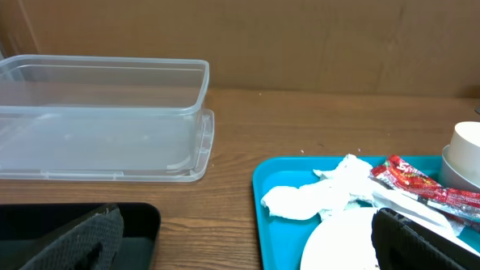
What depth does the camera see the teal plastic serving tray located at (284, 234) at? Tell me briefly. About 28.1 centimetres from the camera.
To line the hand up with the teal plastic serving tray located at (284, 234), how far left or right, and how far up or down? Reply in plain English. Needs 3.9 centimetres to the right and 15.6 centimetres down to point at the teal plastic serving tray located at (284, 234).
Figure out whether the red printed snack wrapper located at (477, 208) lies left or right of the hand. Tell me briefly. right
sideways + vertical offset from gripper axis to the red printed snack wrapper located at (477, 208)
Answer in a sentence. Aligning the claw with the red printed snack wrapper located at (477, 208) in the gripper's own frame takes 24.8 centimetres to the right and 13.4 centimetres down.
